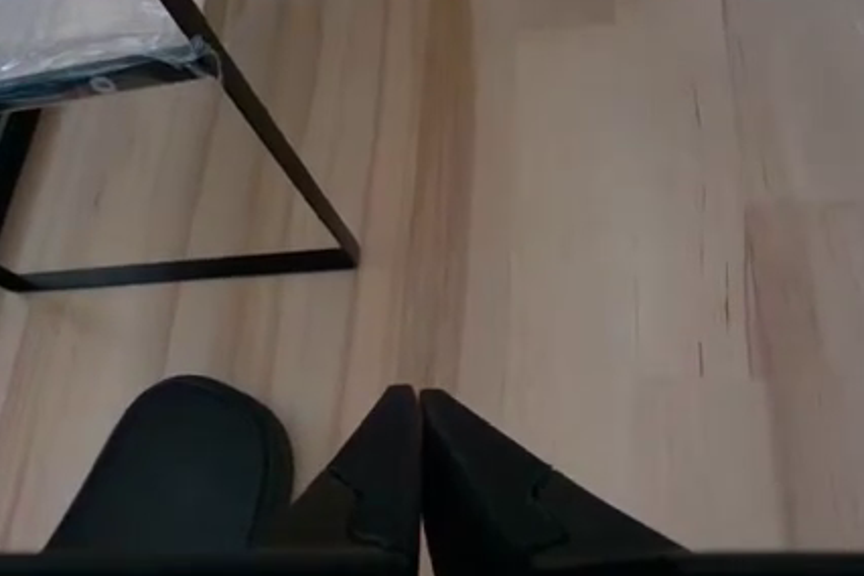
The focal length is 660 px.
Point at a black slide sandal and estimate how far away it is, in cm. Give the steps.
Pixel: (187, 483)
Endpoints: (94, 465), (291, 465)
Size in pixels = 291 − 94 = 197 px
Real size ≈ 8.4 cm
Distance = focal length × real size / size in pixels = 660 × 8.4 / 197 = 28.1 cm
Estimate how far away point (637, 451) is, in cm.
24.5
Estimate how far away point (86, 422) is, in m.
0.321
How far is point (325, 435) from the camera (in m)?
0.283
